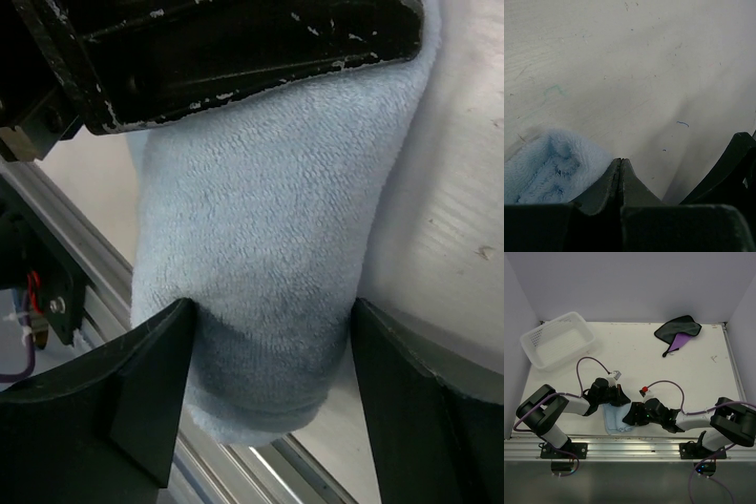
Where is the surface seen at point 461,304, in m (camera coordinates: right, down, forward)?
(0.065, 0.016, 0.124)

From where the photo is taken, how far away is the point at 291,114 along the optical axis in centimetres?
11.2

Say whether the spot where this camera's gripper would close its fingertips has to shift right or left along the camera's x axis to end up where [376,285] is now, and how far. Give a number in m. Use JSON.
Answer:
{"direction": "right", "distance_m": 0.037}

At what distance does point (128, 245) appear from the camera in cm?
26.6

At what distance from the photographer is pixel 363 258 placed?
0.14 m

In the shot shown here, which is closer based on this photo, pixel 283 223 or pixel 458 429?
pixel 458 429

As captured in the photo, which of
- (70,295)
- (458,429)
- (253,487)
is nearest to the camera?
(458,429)

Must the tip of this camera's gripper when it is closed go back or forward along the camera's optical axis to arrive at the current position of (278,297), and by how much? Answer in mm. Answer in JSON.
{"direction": "back", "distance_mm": 20}

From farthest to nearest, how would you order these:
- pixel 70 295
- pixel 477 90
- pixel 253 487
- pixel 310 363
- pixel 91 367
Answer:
pixel 70 295, pixel 253 487, pixel 310 363, pixel 477 90, pixel 91 367

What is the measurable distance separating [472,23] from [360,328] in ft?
0.31

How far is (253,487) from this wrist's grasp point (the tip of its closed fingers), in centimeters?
11.6

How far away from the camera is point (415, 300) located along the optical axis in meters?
0.14

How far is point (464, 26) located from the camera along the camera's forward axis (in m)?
0.11

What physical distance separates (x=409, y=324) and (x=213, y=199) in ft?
0.26

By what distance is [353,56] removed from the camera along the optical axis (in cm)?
10.1

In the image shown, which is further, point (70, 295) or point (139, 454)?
point (70, 295)

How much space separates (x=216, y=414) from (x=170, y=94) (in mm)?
113

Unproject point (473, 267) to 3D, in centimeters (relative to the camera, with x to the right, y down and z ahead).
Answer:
(6.6, 0.5, 12.0)

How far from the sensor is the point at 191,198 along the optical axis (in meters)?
0.13

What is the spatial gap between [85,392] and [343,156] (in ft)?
0.28

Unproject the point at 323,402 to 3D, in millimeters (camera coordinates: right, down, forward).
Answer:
(27, 58, 156)

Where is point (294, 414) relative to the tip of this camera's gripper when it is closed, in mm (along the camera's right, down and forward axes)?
(9, 41, 4)

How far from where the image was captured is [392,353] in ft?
0.31

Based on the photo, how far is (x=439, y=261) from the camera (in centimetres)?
12.7

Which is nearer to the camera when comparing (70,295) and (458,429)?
(458,429)

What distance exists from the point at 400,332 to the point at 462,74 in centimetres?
7.6

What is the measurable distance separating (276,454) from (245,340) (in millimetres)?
87
